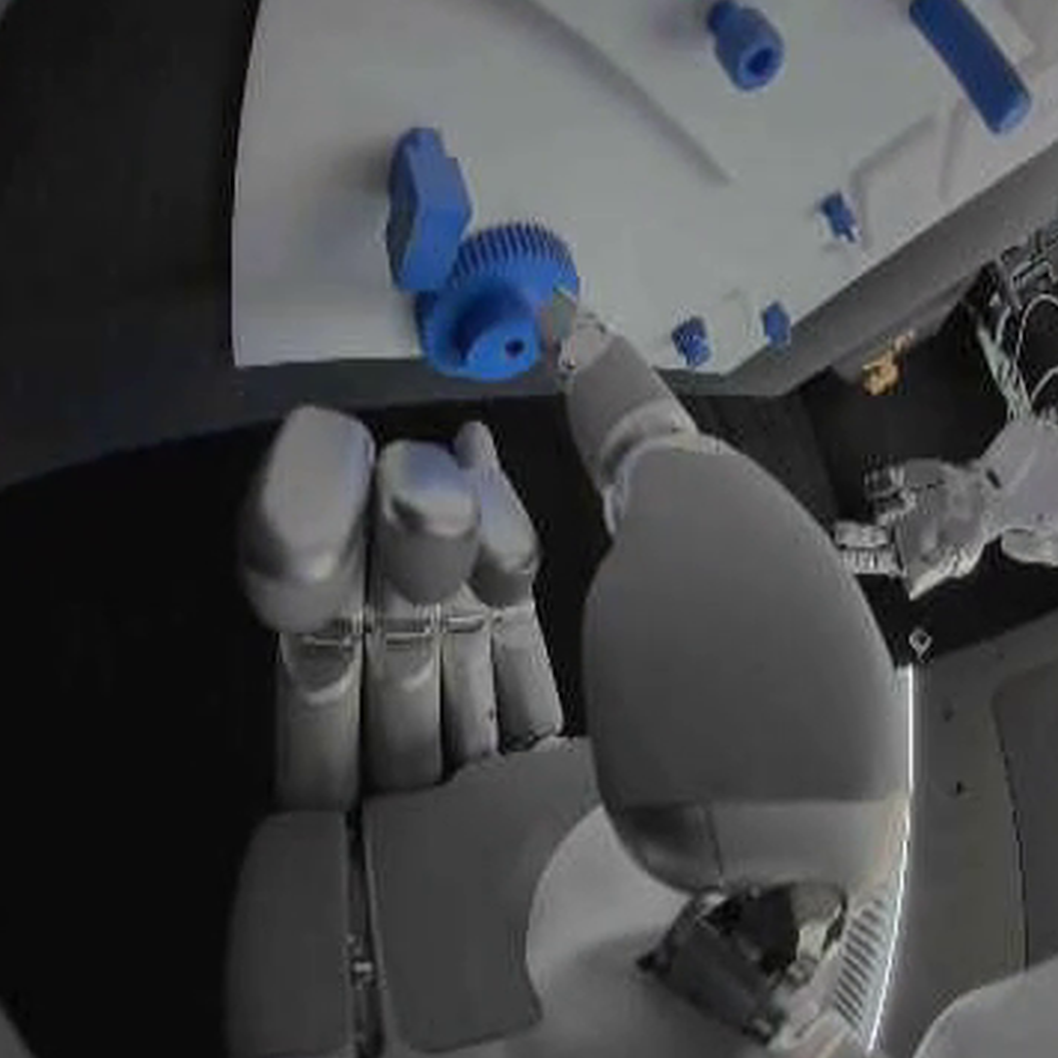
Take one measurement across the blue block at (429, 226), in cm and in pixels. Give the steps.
True size ≈ 3.3 cm
Edges: (429, 129), (429, 295)
Size in pixels = 295 - 129 = 166 px
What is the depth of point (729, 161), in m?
0.11
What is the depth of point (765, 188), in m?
0.14
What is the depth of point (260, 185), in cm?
6.3
